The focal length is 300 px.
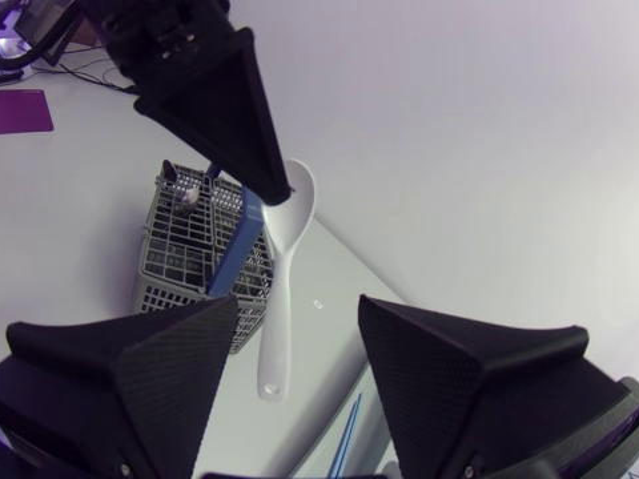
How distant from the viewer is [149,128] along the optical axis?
0.659 m

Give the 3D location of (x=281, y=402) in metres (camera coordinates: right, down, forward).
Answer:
(-0.045, 0.207, 0.341)

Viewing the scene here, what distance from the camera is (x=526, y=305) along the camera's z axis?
1.994 feet

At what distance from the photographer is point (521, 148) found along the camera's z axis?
546 mm

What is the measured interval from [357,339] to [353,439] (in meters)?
0.202

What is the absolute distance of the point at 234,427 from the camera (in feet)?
0.919

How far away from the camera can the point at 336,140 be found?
74.7cm

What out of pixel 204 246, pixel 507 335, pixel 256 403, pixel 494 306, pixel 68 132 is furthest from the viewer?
pixel 494 306

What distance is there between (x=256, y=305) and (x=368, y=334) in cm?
21.0

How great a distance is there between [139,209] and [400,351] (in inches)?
19.26

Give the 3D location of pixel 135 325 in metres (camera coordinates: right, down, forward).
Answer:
(-0.045, 0.022, 0.062)

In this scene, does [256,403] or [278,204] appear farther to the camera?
[256,403]

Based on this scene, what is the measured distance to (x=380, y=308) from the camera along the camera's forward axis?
0.319 ft

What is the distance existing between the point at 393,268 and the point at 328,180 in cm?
28.3

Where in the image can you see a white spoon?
(282,266)

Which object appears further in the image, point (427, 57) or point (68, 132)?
point (427, 57)

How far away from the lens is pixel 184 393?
7.4 centimetres

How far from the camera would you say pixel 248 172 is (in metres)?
0.128
